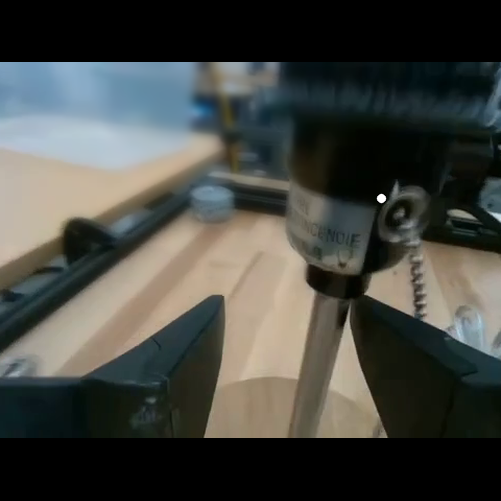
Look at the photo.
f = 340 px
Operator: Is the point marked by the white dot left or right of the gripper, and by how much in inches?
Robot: right 0.8
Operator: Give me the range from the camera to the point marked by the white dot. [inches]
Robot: 3.1
